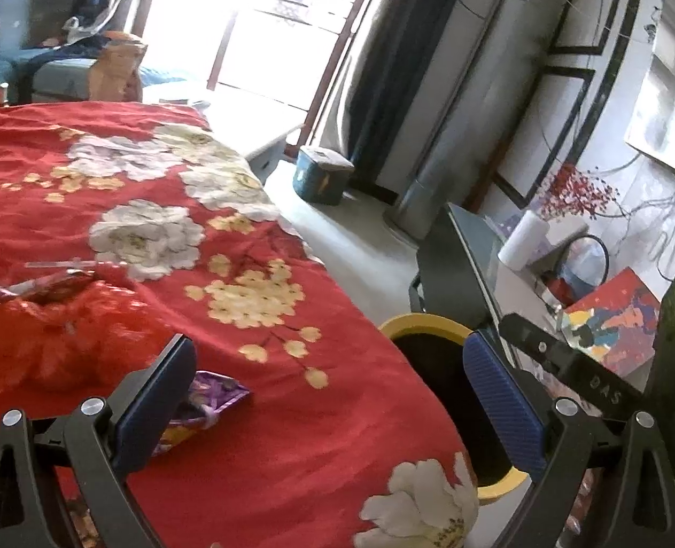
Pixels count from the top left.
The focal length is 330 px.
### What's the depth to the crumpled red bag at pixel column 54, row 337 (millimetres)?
Estimated at 129 mm.

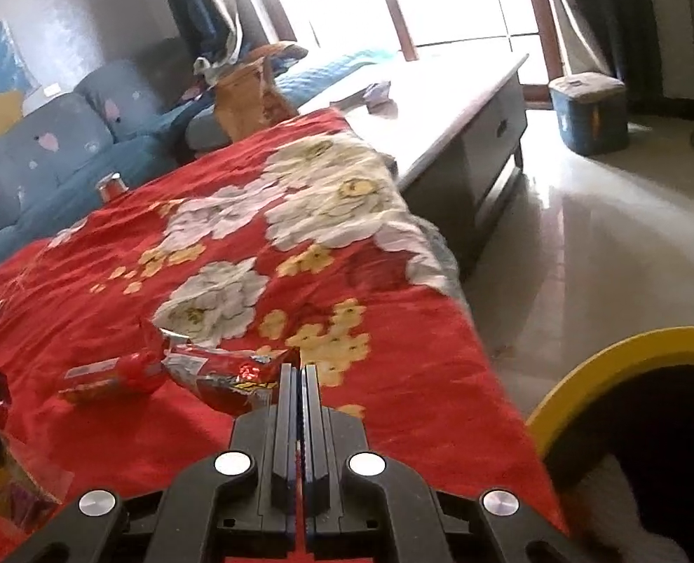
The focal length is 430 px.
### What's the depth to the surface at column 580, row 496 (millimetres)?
Estimated at 290 mm.

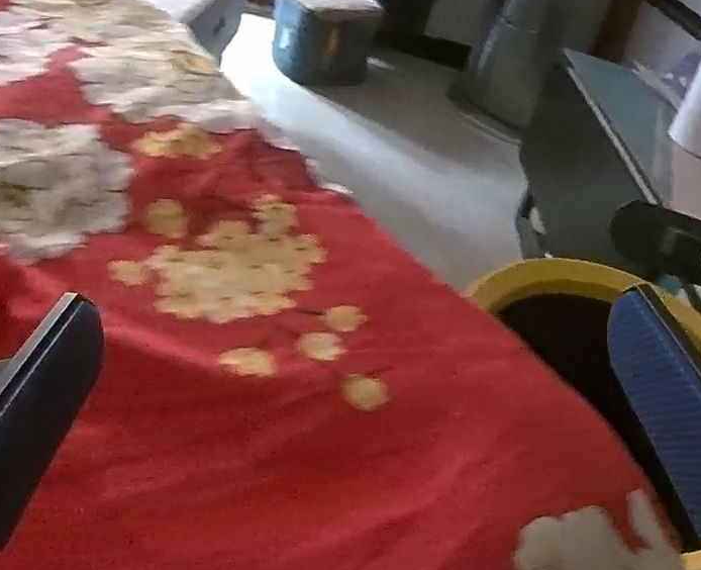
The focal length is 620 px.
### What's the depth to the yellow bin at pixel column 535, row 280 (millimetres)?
Estimated at 448 mm.

